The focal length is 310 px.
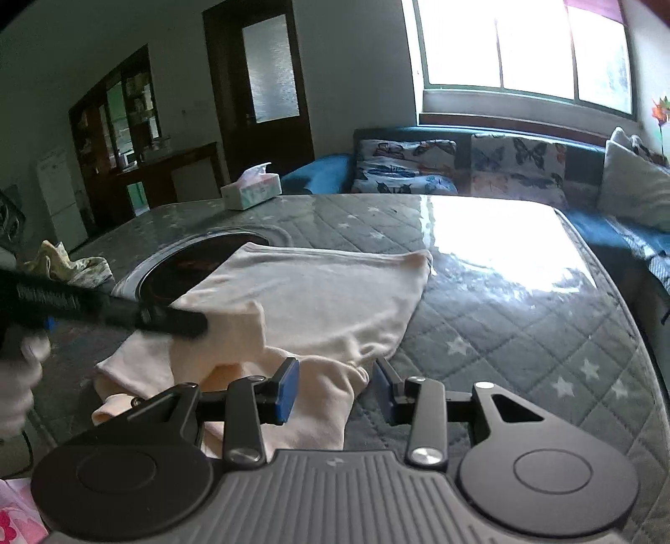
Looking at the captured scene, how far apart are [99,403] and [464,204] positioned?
648mm

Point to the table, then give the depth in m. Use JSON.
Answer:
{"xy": [524, 327], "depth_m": 0.257}

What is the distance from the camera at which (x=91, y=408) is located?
223mm

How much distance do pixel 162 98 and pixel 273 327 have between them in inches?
128.40

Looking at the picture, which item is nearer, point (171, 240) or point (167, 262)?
point (167, 262)

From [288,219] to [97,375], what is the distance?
1.425 ft

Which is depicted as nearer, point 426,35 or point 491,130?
point 491,130

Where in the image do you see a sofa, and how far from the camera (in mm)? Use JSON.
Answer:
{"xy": [461, 168], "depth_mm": 1656}

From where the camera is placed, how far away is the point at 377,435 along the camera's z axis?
0.192 metres

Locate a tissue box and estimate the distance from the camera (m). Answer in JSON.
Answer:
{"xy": [251, 191], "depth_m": 0.666}

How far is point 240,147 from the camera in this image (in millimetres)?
2545

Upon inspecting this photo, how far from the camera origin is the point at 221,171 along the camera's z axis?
2563 mm

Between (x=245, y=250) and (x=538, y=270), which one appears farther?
(x=245, y=250)

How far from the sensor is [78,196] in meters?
3.206

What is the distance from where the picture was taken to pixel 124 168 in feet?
11.272

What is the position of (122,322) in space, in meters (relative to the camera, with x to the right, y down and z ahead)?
(-0.106, 0.016, 0.127)

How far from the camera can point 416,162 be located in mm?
1707

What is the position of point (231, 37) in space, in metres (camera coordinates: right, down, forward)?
(-0.932, -2.270, 1.978)

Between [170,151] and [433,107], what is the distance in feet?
7.942

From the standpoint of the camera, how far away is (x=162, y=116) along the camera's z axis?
7.944ft

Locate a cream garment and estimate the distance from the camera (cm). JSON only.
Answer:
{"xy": [302, 301], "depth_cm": 33.0}
